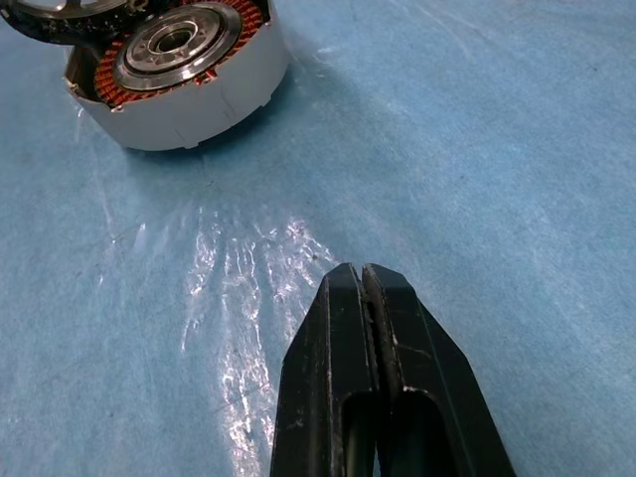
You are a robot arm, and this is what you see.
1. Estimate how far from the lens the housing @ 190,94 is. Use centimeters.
Approximately 13.7 cm
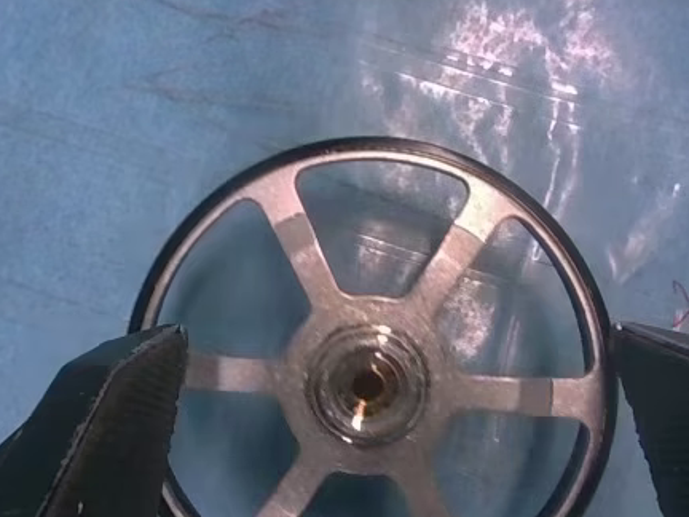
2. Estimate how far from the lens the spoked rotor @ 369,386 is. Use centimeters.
Approximately 9.9 cm
